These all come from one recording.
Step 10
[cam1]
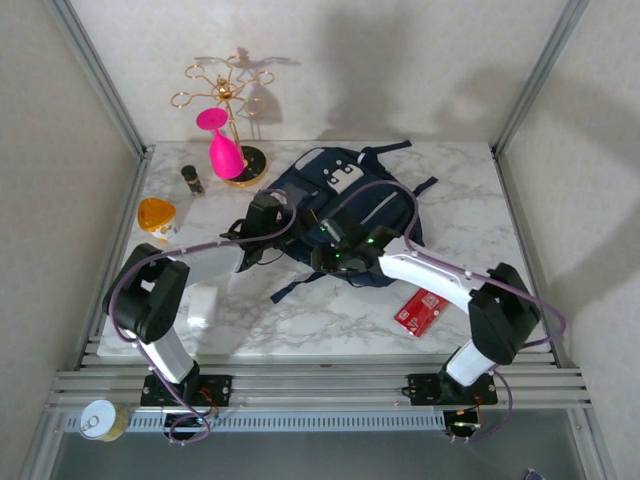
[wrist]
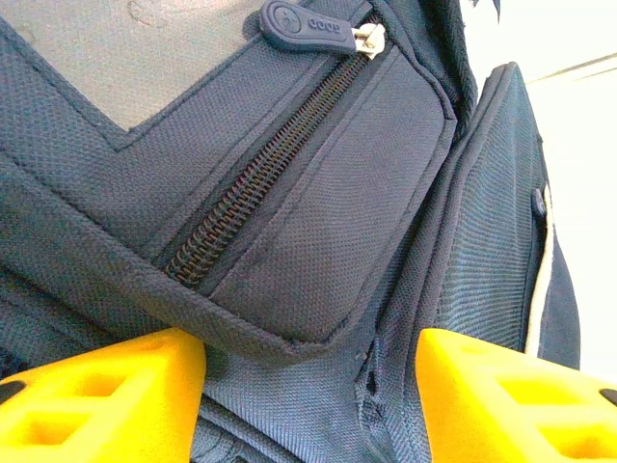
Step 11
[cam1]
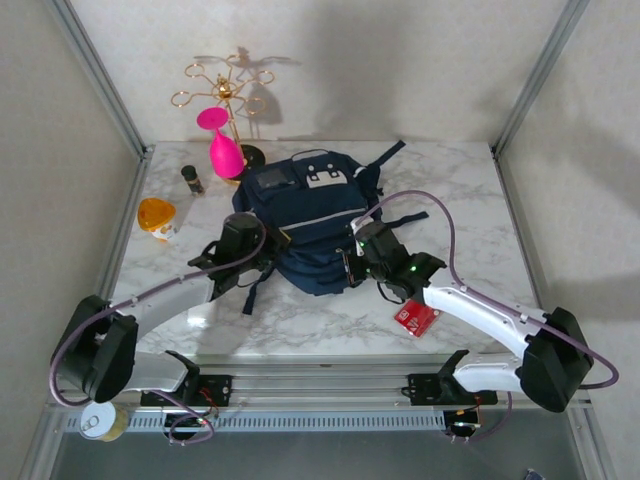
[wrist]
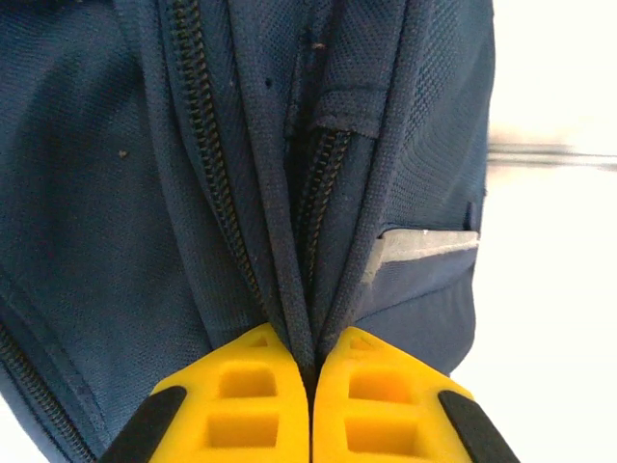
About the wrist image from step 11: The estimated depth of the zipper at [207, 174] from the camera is 7.7 cm.
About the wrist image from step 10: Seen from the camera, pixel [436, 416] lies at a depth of 8.2 cm.
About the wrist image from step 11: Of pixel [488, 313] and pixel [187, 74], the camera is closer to pixel [187, 74].
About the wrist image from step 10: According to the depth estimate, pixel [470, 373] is 6.8 cm from the camera.
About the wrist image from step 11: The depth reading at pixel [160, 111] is 7.9 cm.
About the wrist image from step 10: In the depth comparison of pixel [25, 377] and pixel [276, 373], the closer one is pixel [25, 377].
